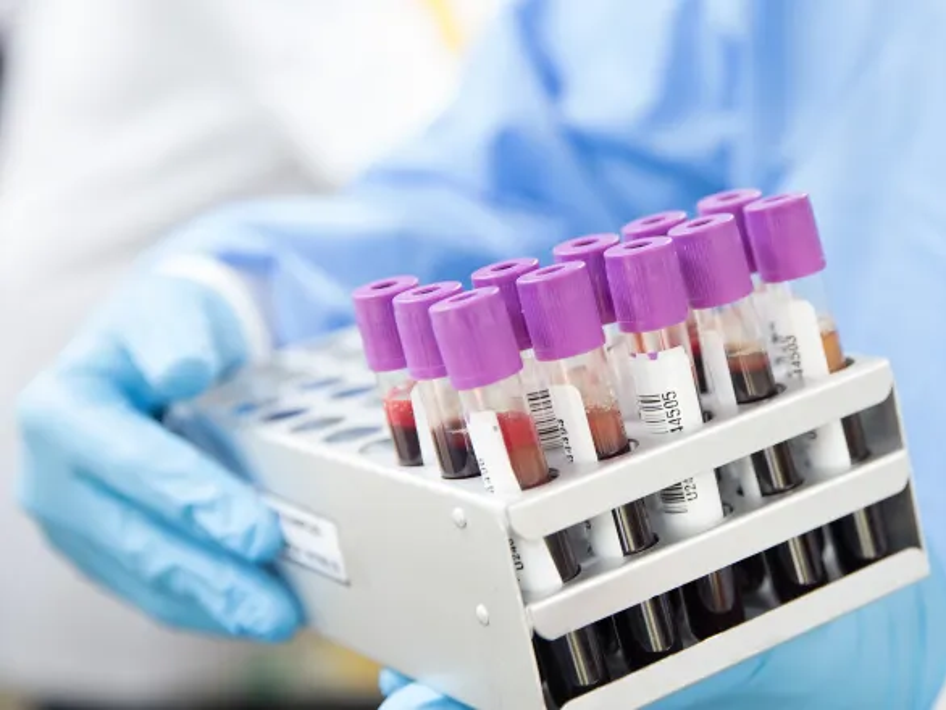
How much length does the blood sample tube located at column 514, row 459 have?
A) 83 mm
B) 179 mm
A)
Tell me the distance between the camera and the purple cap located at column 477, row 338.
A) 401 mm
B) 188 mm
A)
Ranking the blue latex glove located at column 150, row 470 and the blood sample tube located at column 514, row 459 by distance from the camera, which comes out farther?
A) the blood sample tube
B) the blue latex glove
B)
